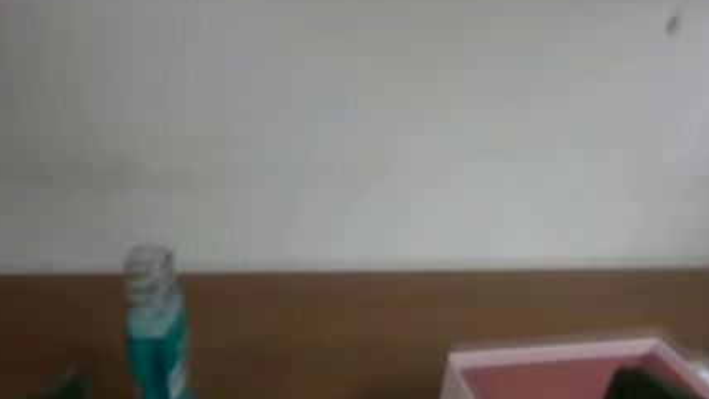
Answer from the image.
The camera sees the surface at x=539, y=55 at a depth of 24.2 in.
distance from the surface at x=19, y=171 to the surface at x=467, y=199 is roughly 20.8 in
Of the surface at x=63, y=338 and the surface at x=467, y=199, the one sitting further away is the surface at x=467, y=199.
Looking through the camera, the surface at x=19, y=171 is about 23.8 in away.
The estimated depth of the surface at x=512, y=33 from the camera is 23.7 in.
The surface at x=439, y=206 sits 26.9 in from the camera.
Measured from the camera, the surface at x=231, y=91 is 23.4 in away.
